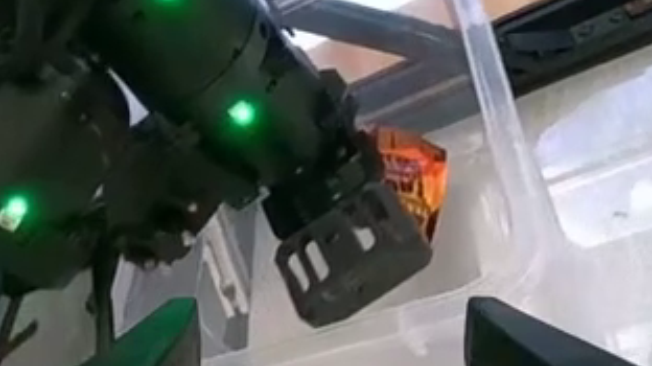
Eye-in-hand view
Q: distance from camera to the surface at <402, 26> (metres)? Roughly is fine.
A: 0.44
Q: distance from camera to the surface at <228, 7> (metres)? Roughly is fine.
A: 0.23
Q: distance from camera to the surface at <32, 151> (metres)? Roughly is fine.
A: 0.19
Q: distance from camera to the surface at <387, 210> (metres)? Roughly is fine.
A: 0.25
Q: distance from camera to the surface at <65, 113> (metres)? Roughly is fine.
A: 0.20
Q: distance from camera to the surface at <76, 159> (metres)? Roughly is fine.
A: 0.20
